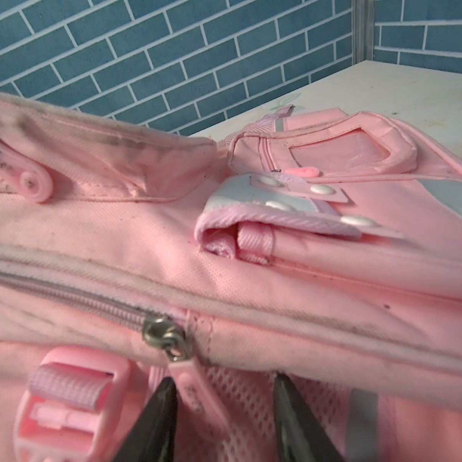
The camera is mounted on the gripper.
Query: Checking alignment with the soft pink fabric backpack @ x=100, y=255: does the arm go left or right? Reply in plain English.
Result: For alignment with the soft pink fabric backpack @ x=100, y=255, the direction of travel is left.
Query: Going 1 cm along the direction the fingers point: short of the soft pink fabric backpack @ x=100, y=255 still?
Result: Yes.
